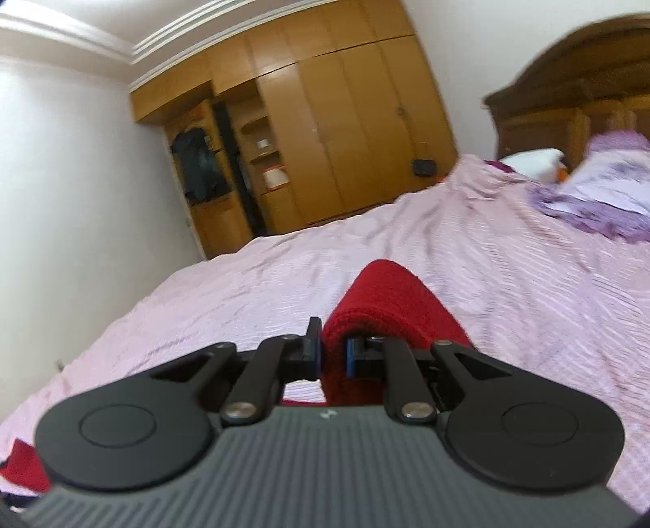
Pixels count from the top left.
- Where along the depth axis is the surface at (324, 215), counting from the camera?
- Measured from the camera, the surface at (324, 215) is 9.1 ft away.
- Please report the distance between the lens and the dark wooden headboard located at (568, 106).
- The depth at the dark wooden headboard located at (568, 106) is 2.8 ft.
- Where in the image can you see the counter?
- I can't tell, because I don't see any counter.
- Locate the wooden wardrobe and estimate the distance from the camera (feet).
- (325, 142), 8.6 ft
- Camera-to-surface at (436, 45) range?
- Along the camera's viewing axis, the surface at (436, 45) is 6.7 ft out.
